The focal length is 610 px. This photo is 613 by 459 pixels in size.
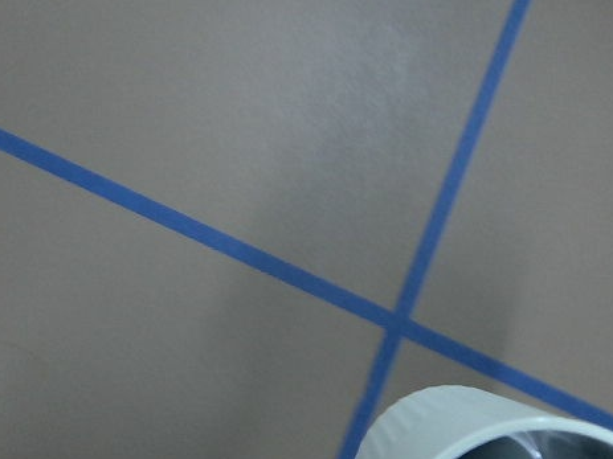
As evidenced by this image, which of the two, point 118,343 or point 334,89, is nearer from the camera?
point 118,343

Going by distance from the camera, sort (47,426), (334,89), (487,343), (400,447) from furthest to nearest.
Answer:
(334,89)
(487,343)
(47,426)
(400,447)

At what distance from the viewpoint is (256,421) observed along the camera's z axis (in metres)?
0.31

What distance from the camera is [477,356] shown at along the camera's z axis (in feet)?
1.08

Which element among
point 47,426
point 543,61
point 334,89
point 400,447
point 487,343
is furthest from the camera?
point 543,61

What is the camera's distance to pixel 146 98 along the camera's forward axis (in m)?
0.34

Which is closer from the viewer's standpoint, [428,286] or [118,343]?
[118,343]

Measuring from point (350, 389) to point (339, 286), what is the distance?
0.05 metres

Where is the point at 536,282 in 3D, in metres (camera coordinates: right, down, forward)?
(0.131, 0.030, 0.344)

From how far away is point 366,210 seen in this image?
0.34m

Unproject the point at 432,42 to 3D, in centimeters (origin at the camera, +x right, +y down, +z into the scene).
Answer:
(7.6, -11.3, 37.2)

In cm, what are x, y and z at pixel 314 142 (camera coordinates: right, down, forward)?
(0.5, -4.9, 34.6)

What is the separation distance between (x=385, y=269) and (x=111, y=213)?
5.83 inches

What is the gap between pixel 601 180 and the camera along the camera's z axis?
36.5 centimetres

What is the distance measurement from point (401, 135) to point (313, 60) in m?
0.07

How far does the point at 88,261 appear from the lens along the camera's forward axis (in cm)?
31.4

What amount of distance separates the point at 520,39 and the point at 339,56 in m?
0.12

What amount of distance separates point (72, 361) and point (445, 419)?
0.19m

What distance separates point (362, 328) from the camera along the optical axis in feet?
1.06

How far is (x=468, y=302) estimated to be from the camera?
33.6 centimetres

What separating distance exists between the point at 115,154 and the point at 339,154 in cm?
12.1

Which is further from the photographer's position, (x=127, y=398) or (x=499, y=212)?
(x=499, y=212)

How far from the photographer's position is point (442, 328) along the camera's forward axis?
13.00 inches
